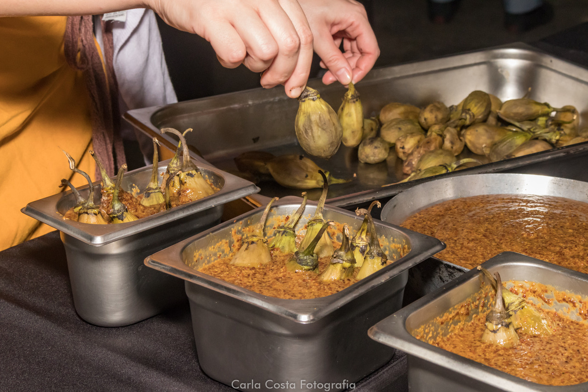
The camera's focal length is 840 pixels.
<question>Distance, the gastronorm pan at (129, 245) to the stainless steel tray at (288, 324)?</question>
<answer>Approx. 18.1 centimeters</answer>
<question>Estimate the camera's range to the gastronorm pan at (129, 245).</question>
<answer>Approx. 71.9 centimeters</answer>
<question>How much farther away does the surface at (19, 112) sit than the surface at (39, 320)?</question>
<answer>Approx. 26.5 centimeters</answer>
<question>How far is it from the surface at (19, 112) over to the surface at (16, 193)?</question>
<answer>Approx. 10.6 centimeters</answer>
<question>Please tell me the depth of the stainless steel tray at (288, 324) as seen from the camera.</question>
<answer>Approx. 61.1 centimeters</answer>
